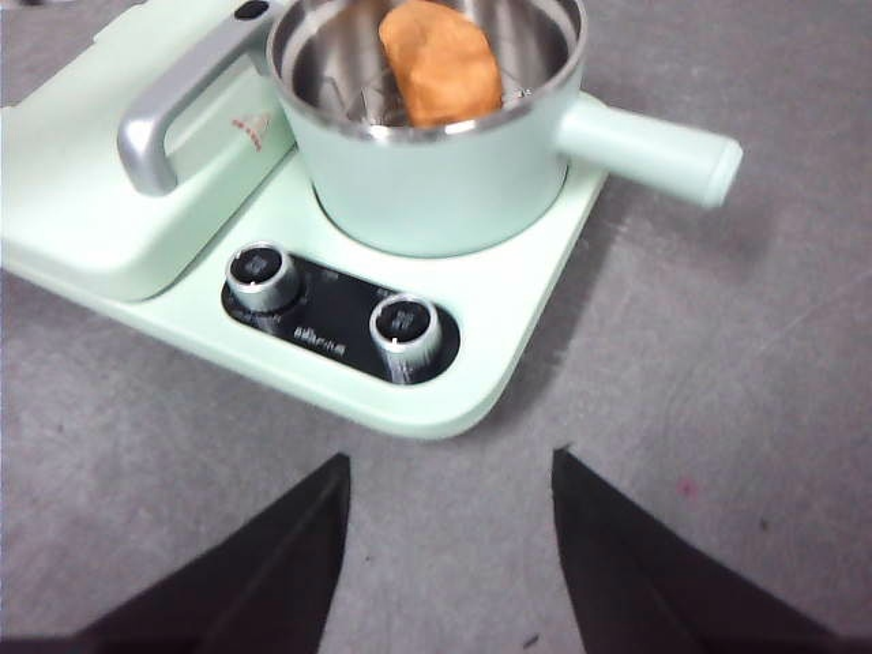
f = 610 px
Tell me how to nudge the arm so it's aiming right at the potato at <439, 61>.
0.004 m left; 0.083 m up
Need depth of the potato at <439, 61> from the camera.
0.296 m
